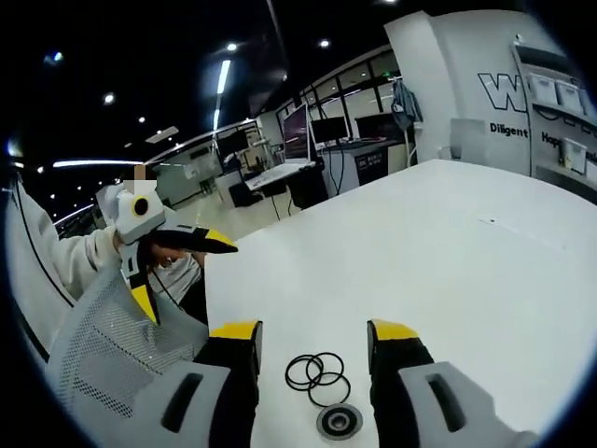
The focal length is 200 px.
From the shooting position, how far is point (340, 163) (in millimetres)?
2068

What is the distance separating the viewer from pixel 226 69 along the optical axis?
1958 millimetres

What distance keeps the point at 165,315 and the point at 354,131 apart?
13.974ft

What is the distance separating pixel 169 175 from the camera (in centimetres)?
417.5

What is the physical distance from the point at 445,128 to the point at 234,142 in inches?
129.62

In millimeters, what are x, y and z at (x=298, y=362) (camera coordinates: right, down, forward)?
(-11, 160, 199)

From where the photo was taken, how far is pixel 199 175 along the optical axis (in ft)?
14.846

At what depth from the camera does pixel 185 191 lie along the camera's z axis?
446.8 cm

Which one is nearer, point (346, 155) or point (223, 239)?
point (223, 239)

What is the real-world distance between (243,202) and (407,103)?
10.675 ft

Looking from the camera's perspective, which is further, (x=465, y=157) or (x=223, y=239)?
(x=465, y=157)

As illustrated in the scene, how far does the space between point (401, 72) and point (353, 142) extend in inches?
48.78

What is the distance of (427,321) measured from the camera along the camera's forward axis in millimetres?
195

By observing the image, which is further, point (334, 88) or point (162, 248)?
point (334, 88)

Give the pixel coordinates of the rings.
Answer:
[317, 371]

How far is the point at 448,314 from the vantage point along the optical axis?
19.0cm

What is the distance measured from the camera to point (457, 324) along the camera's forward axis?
171 millimetres

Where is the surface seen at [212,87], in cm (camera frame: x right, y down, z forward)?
(-180.5, -269.2, 271.2)
